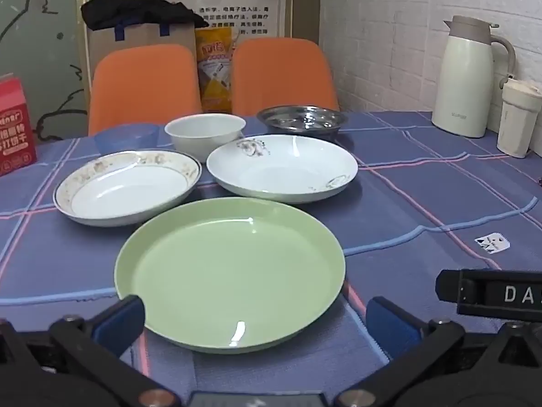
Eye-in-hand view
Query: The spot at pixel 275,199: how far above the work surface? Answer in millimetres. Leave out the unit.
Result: 18
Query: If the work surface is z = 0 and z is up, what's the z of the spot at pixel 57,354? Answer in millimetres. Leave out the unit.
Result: 110
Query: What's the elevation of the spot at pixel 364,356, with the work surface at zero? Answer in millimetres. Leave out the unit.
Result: 0
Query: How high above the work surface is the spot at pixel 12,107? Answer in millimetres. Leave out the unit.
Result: 105
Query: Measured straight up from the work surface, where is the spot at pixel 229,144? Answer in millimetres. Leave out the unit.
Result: 26
